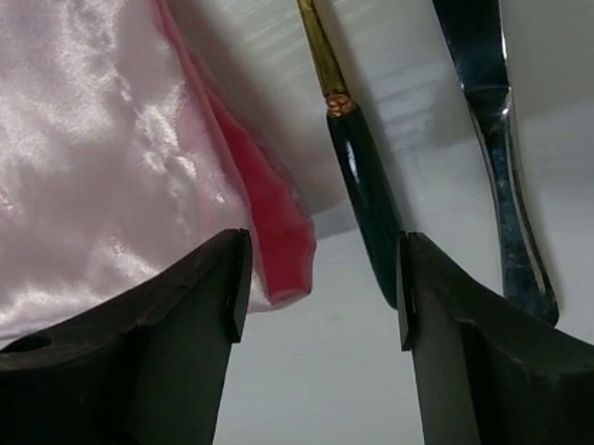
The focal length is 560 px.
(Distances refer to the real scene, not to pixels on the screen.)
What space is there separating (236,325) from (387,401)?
14.2 cm

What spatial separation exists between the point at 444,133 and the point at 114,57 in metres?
0.096

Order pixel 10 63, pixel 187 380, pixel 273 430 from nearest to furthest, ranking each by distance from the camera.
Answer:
pixel 187 380 → pixel 10 63 → pixel 273 430

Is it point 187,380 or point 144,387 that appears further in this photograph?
point 187,380

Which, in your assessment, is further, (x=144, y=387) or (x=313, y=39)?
(x=313, y=39)

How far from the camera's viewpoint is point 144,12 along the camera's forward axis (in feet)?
0.475

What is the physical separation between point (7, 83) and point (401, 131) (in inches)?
5.02

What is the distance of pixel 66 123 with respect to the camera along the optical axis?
187 mm

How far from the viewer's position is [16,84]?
18.3 cm

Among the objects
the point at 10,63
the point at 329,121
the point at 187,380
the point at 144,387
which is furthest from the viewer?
the point at 10,63

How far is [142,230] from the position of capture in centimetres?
20.0

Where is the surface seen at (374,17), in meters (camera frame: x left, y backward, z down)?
(-0.020, -0.136, -0.052)

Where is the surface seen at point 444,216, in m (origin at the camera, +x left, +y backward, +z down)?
(-0.047, -0.174, -0.002)

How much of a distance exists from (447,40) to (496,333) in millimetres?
80

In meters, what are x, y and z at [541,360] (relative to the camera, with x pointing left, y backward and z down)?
(-0.029, -0.067, 0.017)

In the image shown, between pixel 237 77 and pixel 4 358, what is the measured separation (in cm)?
10.8

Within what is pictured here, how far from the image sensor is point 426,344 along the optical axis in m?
0.108

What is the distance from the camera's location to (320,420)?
11.38 inches

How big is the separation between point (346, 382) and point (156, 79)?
164mm

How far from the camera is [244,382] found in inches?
11.21

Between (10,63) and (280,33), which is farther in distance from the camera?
(10,63)

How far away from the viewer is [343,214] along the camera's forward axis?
0.187 metres

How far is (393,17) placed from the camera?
135 millimetres
